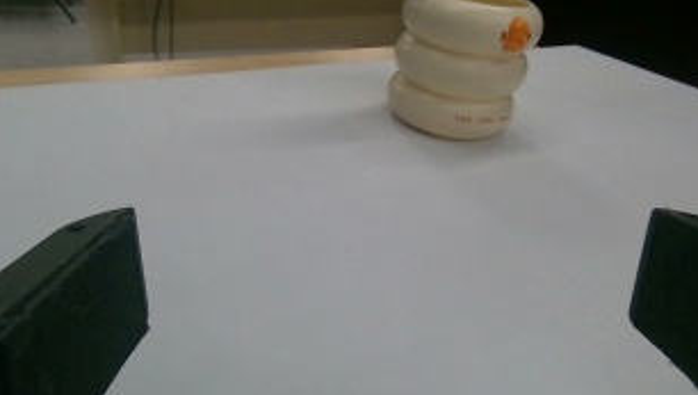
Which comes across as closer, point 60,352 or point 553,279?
point 60,352

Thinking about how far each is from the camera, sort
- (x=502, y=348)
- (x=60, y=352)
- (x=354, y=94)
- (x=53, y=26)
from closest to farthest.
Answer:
(x=60, y=352) → (x=502, y=348) → (x=354, y=94) → (x=53, y=26)

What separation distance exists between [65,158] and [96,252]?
0.25 m

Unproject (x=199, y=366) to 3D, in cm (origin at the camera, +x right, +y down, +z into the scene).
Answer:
(-5.6, 6.3, 18.0)

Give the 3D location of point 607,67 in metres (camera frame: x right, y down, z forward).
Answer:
(0.326, -0.164, 0.637)

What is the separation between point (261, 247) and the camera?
9.65 inches

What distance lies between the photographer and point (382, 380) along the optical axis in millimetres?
188

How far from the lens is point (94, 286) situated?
0.07 meters

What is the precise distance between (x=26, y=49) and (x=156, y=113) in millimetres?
2493

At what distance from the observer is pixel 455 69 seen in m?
0.36

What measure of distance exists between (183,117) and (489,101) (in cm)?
22.6

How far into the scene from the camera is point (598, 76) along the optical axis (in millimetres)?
601

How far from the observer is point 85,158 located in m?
0.29

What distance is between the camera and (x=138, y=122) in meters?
0.34

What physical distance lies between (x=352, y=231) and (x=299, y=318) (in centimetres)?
7.2

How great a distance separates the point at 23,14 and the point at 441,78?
3221 millimetres

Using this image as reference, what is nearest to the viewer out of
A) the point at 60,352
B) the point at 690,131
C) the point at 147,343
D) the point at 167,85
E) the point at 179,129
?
the point at 60,352

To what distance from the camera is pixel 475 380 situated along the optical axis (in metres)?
0.19

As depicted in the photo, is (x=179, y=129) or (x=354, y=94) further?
(x=354, y=94)

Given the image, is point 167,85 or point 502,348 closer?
point 502,348

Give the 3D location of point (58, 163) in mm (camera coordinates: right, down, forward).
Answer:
(-171, -20, 285)

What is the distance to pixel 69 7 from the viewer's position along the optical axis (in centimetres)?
297.4

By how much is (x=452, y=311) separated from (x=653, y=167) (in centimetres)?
27.1
